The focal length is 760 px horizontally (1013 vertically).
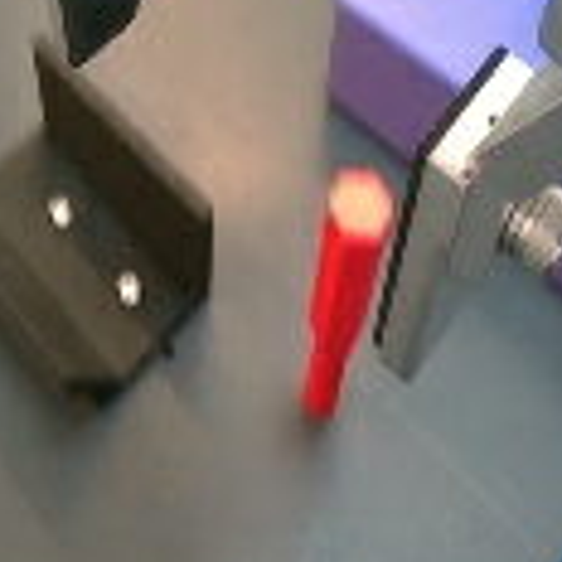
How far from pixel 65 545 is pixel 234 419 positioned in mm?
84

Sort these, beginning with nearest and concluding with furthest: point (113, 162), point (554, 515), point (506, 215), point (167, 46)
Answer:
1. point (506, 215)
2. point (554, 515)
3. point (113, 162)
4. point (167, 46)

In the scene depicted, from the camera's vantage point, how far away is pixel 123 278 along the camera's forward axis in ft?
1.134

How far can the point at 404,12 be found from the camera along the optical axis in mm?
386

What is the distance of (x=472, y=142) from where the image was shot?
0.358 feet

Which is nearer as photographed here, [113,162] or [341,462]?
[341,462]

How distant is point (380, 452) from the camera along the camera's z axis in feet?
1.096

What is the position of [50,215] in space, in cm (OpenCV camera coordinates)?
(-11.4, -2.4, 36.7)

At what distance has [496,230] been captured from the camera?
0.113 metres

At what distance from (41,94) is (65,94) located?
28mm

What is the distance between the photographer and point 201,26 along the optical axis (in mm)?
450

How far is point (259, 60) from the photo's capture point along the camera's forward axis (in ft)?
1.447

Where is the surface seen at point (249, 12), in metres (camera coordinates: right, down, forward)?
(-0.020, -0.121, 0.460)

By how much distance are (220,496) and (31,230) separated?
138 millimetres

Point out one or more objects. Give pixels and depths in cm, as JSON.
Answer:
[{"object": "red peg", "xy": [346, 288], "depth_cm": 27.5}, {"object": "fixture", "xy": [70, 239], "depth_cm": 36.2}]

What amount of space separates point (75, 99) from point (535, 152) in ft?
0.952

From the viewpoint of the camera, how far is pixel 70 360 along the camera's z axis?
30.6cm

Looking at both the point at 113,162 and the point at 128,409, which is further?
the point at 113,162
